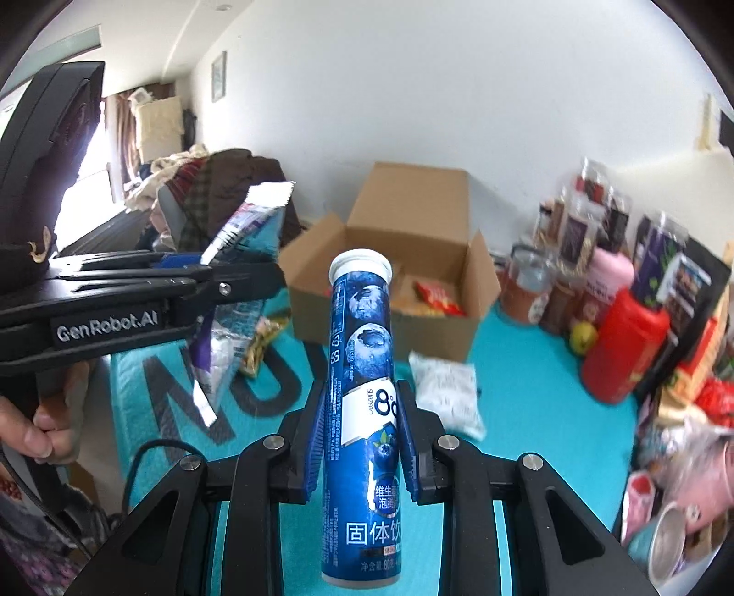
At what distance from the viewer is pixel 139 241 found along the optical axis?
1.36 meters

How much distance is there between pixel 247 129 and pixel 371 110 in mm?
994

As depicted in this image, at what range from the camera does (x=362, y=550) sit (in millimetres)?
66

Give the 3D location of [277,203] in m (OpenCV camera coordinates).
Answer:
(-0.038, -0.049, 0.117)

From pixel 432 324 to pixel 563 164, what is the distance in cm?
46.4

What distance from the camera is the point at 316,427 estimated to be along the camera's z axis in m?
0.09

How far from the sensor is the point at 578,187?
1.213ft

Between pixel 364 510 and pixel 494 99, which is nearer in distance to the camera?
pixel 364 510

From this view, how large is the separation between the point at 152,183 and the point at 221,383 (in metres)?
1.97

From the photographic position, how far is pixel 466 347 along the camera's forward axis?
317 millimetres

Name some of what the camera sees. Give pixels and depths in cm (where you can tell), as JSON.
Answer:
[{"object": "blue blueberry tablet tube", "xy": [363, 394], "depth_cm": 9.7}, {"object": "open cardboard box", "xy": [399, 294], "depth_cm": 48.7}, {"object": "white snack bag", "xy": [447, 390], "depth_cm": 27.0}, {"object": "red canister", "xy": [624, 349]}]

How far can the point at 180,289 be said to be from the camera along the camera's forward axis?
0.223ft

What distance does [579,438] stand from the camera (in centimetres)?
24.6

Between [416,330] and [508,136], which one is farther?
[508,136]

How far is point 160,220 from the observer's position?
1297mm

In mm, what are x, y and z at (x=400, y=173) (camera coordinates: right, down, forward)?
(90, -320, 591)

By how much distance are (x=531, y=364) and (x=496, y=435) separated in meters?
0.15
